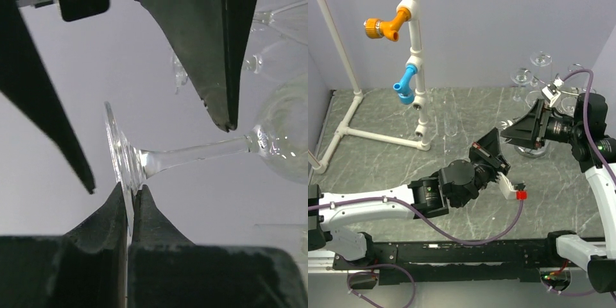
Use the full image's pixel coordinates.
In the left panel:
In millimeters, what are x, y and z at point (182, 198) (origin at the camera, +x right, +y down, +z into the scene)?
(73, 111, 700)

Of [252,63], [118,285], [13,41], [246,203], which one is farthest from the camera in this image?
[246,203]

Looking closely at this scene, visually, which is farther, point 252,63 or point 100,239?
point 252,63

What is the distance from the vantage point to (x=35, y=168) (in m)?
0.70

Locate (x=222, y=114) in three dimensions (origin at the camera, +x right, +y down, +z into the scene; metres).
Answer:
(0.035, -0.020, 0.142)

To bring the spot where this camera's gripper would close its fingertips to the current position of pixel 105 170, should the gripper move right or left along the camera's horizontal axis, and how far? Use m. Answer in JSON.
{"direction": "left", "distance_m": 0.112}

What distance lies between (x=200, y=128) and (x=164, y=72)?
16.1 centimetres

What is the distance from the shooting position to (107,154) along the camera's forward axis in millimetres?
692

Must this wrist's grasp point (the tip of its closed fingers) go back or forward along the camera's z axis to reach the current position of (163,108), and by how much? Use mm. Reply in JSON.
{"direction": "forward", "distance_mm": 525}

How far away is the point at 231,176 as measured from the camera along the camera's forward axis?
2.264 ft

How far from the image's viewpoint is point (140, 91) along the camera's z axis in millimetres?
671

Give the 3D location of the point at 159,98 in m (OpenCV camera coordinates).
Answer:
(0.013, -0.135, 0.671)

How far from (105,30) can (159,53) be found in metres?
0.14

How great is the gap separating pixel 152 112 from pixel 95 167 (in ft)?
0.64

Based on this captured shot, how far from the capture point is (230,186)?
693 millimetres

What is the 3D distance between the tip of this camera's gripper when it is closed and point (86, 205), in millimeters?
592

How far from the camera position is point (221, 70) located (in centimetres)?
13.1

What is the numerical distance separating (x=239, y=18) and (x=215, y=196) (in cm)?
61.1

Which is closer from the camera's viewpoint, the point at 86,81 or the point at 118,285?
the point at 118,285

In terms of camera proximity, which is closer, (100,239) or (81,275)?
(81,275)

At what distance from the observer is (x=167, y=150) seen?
2.249 ft

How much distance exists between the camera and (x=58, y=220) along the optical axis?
71.4 cm

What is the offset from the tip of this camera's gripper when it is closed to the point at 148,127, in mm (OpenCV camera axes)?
(-4, -82, 532)

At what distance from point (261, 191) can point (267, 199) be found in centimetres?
2.7

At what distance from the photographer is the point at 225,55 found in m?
0.12

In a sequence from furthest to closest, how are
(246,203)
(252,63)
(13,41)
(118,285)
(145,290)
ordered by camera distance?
(246,203) → (252,63) → (13,41) → (118,285) → (145,290)
